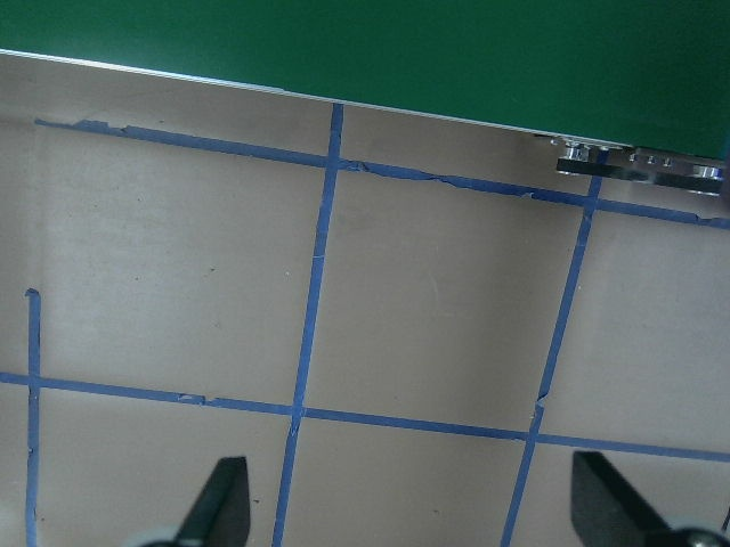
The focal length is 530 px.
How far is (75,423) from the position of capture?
0.505m

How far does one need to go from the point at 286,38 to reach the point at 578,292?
34.0 centimetres

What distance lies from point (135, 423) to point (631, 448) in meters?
0.498

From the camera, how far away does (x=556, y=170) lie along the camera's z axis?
470 mm

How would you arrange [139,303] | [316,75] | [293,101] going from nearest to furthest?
[316,75] < [293,101] < [139,303]

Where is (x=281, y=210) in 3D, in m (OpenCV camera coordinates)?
(-0.080, -0.053, 0.467)

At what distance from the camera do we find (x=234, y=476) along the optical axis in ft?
0.431

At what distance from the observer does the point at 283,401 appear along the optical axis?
0.510 meters

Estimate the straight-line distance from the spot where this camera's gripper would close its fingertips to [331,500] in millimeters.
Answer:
421

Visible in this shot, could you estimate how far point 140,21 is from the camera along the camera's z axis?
0.359m

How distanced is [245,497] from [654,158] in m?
0.394

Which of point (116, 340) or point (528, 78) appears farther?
point (116, 340)

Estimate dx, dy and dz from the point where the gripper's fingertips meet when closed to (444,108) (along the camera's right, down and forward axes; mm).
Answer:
(42, -177, 222)

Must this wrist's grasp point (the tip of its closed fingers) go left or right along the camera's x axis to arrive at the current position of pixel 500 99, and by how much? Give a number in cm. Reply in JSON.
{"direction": "right", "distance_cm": 8.3}

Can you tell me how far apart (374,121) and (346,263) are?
12.8cm

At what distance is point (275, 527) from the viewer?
0.542 m

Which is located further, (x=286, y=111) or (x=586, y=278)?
(x=586, y=278)

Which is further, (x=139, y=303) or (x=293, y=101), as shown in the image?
(x=139, y=303)

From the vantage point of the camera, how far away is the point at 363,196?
0.467 meters

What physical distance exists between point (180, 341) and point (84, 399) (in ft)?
0.364

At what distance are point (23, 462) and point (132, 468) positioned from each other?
4.16 inches

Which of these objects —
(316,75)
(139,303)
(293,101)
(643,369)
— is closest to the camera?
(316,75)

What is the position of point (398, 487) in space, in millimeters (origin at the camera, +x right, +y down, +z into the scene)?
(27, 222, 538)

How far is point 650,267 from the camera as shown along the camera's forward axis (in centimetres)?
49.6

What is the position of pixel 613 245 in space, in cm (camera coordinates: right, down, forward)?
(22.4, -2.3, 49.0)

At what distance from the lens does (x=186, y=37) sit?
0.363 meters

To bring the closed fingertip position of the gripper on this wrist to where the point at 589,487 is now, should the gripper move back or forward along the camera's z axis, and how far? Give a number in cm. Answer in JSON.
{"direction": "back", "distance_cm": 2.6}
